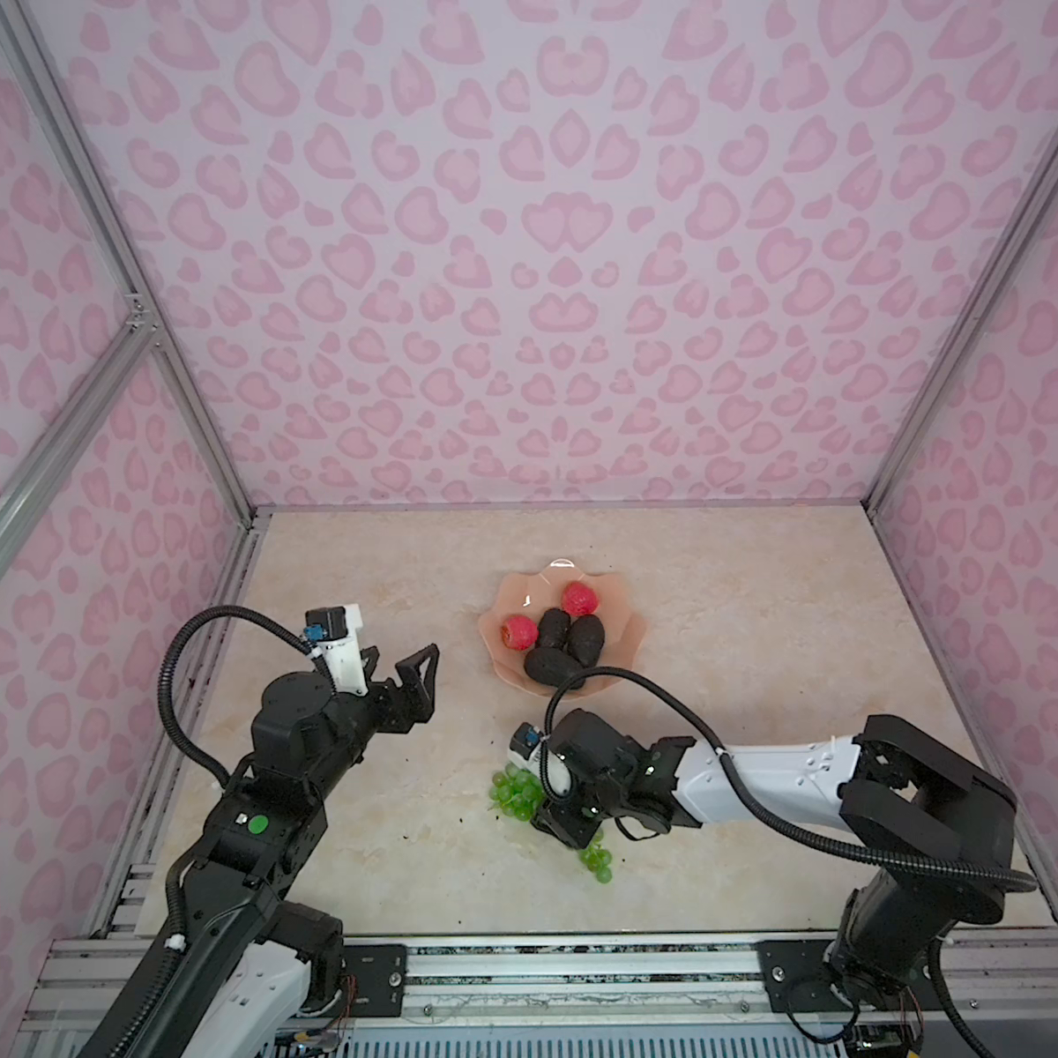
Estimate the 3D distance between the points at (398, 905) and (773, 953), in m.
0.445
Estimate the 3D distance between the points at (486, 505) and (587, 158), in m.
0.603
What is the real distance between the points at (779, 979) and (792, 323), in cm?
87.7
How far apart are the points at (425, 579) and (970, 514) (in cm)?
87.6
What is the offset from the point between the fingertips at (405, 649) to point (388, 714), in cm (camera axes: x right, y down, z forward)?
0.0, 5.4, -9.1
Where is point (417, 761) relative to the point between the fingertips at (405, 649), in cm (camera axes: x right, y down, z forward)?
-1.3, 17.9, 16.8
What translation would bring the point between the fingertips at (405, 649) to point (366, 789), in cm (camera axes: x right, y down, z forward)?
-7.8, 20.8, 13.8
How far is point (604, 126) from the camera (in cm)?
81.0
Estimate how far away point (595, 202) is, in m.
0.873
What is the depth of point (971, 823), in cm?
46.7
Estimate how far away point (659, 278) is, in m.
0.943
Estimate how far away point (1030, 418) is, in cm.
90.3
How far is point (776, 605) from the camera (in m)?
1.094
